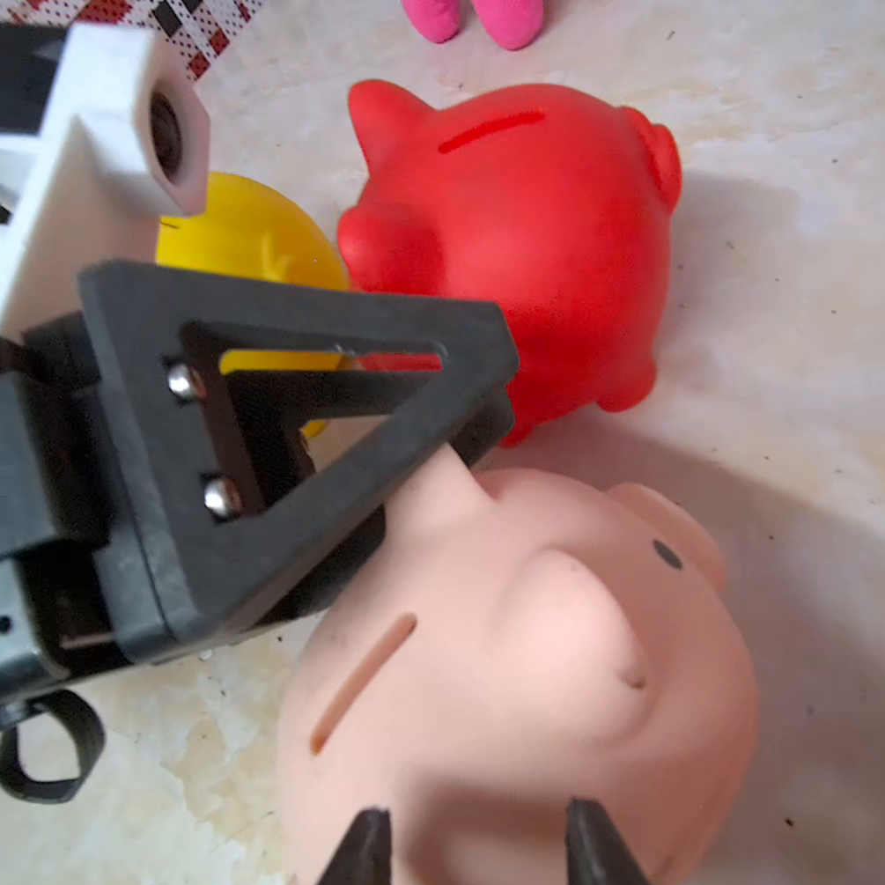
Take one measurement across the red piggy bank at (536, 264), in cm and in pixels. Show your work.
Real size ~ 10.4 cm
Opposite edges: (338, 248), (669, 276)
Size in pixels = sqrt((669 - 338)**2 + (276 - 248)**2) = 332 px
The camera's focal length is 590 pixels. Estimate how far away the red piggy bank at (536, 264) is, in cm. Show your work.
Depth = focal length * real size / size in pixels = 590 * 10.4 / 332 = 18.5 cm
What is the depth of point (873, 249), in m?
0.23
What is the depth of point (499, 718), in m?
0.11
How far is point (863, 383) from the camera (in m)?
0.21
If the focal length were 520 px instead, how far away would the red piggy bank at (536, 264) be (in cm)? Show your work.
Depth = focal length * real size / size in pixels = 520 * 10.4 / 332 = 16.3 cm
